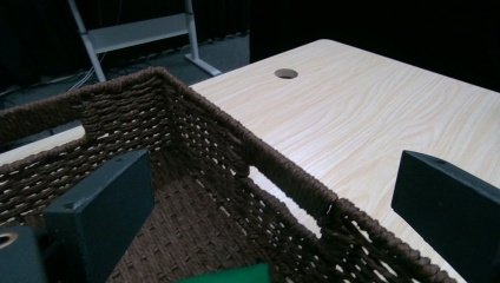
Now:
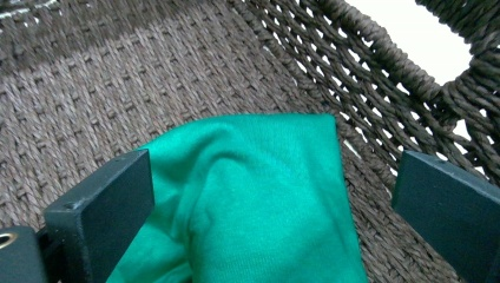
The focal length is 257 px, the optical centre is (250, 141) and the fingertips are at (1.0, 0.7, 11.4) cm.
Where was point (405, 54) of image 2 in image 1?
[295, 220]
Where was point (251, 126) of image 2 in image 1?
out of view
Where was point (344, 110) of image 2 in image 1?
[280, 253]
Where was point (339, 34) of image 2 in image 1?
[260, 204]
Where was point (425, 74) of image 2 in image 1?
[308, 233]
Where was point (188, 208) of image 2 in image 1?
out of view
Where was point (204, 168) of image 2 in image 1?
out of view
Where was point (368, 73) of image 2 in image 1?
[284, 230]
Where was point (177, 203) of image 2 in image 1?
out of view
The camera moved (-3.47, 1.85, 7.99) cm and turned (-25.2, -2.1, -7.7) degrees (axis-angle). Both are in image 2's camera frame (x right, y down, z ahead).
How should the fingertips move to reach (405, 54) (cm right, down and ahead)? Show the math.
Match in image 1: (295, 220)
Lens distortion: small
Without the rotation = (295, 220) rotated by (25.2, 2.1, 7.7) degrees = (300, 111)
Disparity in x = 300 - 405 = -105 px
Pixels from centre = 300 - 250 = 50 px
Depth = (focal length * move right - pixels from centre * move ahead) / disparity = (257 * (-3.47) - 50 * 7.99) / (-105) = (-891.79 - 399.5) / (-105) = -1291.29 / (-105) = 12.3 cm
Right of the camera = (x - centre x) * depth / focal length = (405 - 250) * 12.3 / 257 = 7.4 cm
Down from the camera = (y - centre y) * depth / focal length = (54 - 141) * 12.3 / 257 = -4.2 cm
Offset = (right, down, depth) - fingertips = (7.4, -4.2, 12.3) - (1.0, 0.7, 11.4) = (6.4, -4.9, 0.9) cm
Between the fingers? no
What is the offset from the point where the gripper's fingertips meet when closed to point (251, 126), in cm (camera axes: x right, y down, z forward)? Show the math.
Match in image 1: out of view, so can't triangulate
Estimated depth ~ 12.5 cm
Right of the camera = (x - centre x) * depth / focal length = (251 - 250) * 12.5 / 257 = 0.0 cm
Down from the camera = (y - centre y) * depth / focal length = (126 - 141) * 12.5 / 257 = -0.7 cm
Offset = (right, down, depth) - fingertips = (0.0, -0.7, 12.5) - (1.0, 0.7, 11.4) = (-1.0, -1.4, 1.1) cm
Between the fingers? no
